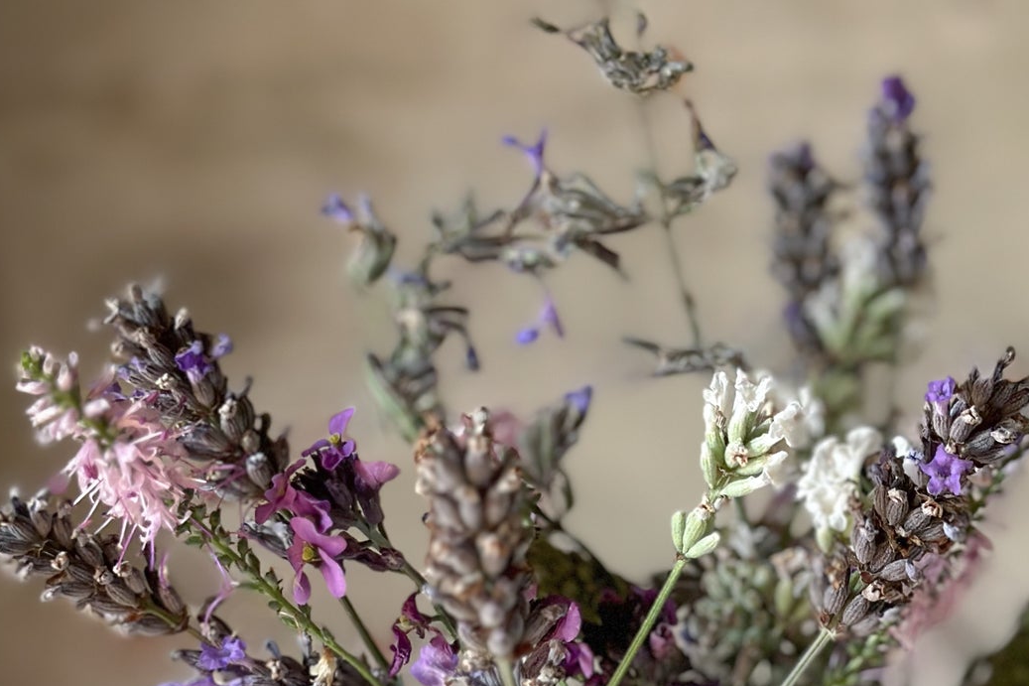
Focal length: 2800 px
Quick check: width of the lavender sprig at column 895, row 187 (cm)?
1.1 cm

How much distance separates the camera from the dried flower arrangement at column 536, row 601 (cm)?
42.7 cm

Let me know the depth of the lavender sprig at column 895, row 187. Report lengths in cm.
49.5 cm

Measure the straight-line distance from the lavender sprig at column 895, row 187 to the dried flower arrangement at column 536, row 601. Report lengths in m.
0.119 m

